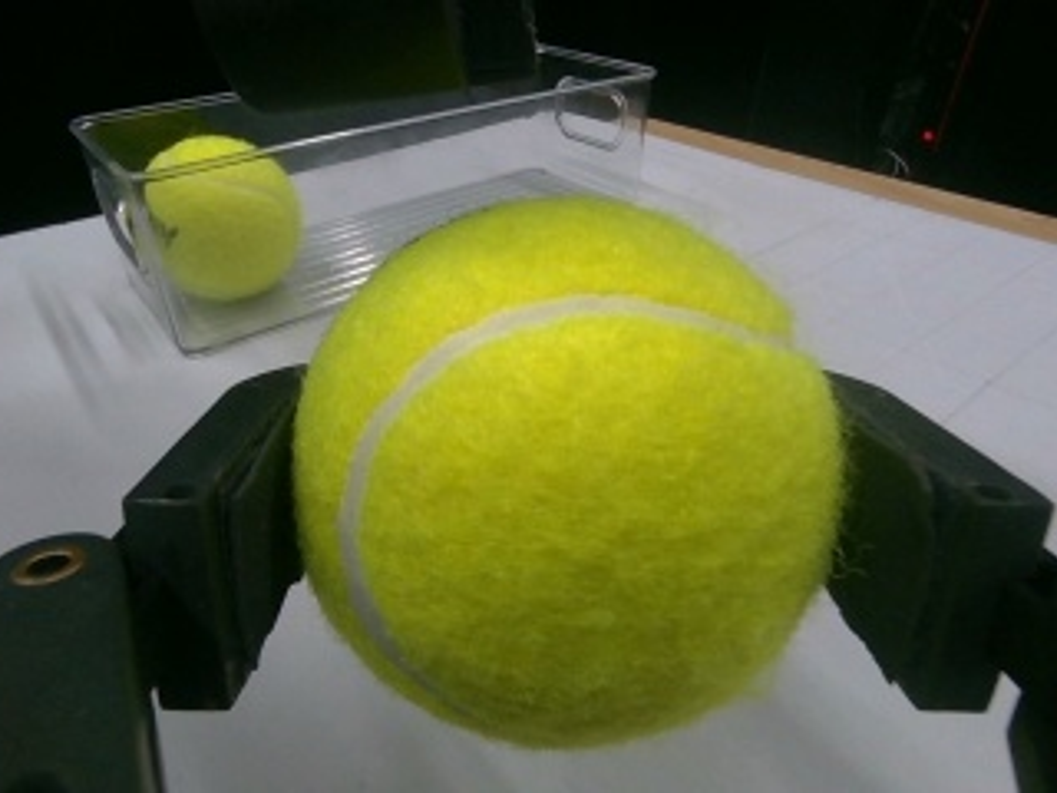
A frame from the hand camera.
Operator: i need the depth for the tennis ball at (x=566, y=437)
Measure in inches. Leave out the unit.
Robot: 2.2
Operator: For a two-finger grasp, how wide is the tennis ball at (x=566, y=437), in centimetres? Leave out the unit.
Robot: 5.3
